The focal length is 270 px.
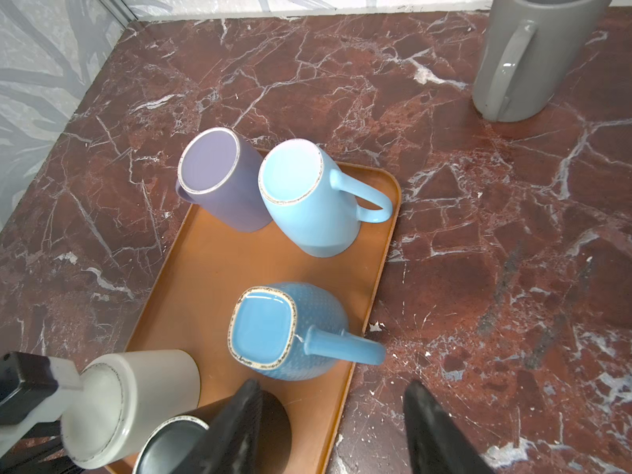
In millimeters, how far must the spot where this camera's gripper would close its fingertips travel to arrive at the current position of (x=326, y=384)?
184

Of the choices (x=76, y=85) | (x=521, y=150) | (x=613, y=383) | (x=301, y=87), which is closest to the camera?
(x=613, y=383)

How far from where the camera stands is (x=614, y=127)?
0.802ft

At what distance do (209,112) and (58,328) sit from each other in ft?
1.227

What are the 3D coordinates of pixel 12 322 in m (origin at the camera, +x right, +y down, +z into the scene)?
(-0.475, 0.126, 0.440)

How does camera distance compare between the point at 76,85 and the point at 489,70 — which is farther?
the point at 76,85

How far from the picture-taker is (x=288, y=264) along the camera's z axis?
31.0 cm

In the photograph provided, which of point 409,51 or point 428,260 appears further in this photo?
point 409,51

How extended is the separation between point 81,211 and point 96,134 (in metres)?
0.155

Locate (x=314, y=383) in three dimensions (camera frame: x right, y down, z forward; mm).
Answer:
(-1, 135, 262)

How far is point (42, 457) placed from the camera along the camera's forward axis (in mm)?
252

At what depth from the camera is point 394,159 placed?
310 mm

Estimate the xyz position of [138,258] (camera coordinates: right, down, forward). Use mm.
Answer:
(-251, 29, 393)

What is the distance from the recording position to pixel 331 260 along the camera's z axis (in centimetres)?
29.4

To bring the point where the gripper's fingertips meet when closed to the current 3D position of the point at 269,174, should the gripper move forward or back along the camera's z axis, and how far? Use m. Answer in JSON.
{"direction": "forward", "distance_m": 0.131}

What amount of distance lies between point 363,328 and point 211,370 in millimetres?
177

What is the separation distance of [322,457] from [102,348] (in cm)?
31.8

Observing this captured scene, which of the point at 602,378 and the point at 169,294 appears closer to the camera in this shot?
the point at 602,378

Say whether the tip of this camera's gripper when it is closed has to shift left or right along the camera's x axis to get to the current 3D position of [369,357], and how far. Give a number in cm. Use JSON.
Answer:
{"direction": "right", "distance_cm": 3.7}

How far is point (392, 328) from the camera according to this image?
25.6 cm

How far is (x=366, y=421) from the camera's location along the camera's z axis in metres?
0.240

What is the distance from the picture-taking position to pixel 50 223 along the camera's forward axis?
1.598 feet

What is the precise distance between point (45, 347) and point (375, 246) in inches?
19.12

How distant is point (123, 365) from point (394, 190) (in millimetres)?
307

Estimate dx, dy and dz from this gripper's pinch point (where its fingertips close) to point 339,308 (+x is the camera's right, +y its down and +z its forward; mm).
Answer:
(19, 13, 157)

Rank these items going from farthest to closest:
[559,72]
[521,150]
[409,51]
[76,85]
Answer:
1. [76,85]
2. [409,51]
3. [521,150]
4. [559,72]

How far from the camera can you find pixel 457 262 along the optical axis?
0.255m
